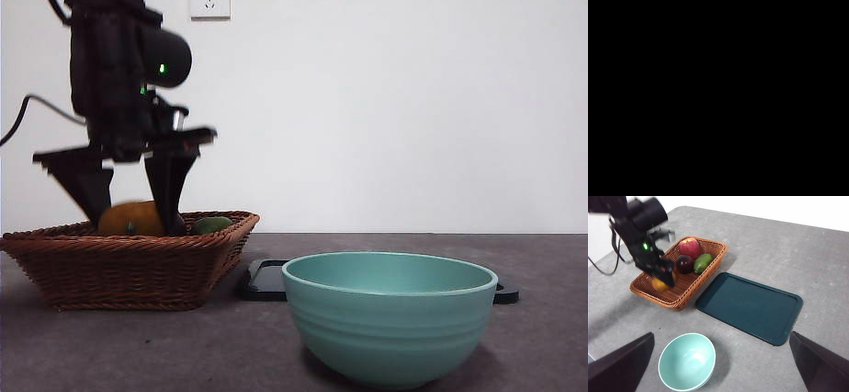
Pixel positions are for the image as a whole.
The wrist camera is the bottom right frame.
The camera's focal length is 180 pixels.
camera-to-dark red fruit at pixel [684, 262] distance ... 57.9 centimeters
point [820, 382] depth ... 9.1 centimeters
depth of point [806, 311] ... 47.5 centimeters
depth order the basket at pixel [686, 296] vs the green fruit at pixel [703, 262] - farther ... The green fruit
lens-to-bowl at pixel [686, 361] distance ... 42.6 centimeters
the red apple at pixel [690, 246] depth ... 61.5 centimeters
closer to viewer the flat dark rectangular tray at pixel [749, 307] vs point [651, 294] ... The flat dark rectangular tray at pixel [749, 307]
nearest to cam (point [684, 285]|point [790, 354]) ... Point [790, 354]
